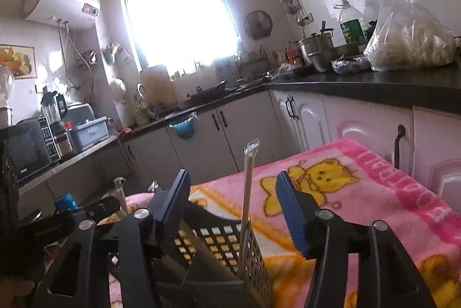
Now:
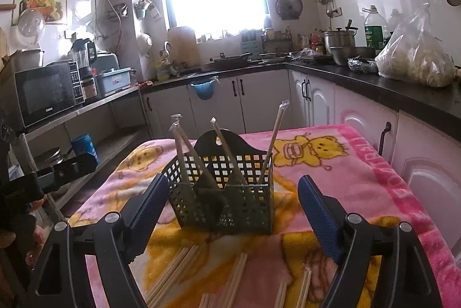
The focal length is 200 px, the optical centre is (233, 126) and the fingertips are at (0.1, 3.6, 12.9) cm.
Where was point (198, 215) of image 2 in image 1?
[167, 304]
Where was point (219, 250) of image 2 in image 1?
out of view
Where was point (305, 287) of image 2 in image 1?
out of view
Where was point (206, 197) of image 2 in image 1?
[171, 292]
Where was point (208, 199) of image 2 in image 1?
[175, 294]
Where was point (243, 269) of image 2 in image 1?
out of view
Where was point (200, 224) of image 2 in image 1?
out of view
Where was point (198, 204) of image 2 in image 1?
[163, 299]
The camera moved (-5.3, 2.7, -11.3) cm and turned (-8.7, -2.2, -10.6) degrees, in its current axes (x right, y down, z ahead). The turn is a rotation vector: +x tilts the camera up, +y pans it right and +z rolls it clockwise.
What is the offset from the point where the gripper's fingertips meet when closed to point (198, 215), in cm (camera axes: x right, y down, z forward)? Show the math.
Match in image 1: (167, 304)
Lens distortion: too large to triangulate
Estimated depth ≈ 31.2 cm
Right of the camera ≈ -6.1 cm
Down from the camera ≈ 15.1 cm
Offset = (right, down, depth) - fingertips = (-6.1, 15.1, 31.2) - (0.1, 3.6, 12.9) = (-6.2, 11.5, 18.3) cm
If I closed now, would that point be between the fingertips? no
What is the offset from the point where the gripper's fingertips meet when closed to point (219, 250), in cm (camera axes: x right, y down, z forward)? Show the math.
Match in image 1: out of view, so can't triangulate
Estimated depth ≈ 27.0 cm
Right of the camera ≈ -2.3 cm
Down from the camera ≈ 19.5 cm
Offset = (right, down, depth) - fingertips = (-2.3, 19.5, 27.0) - (0.1, 3.6, 12.9) = (-2.4, 15.9, 14.1) cm
If I closed now, would that point be between the fingertips? no
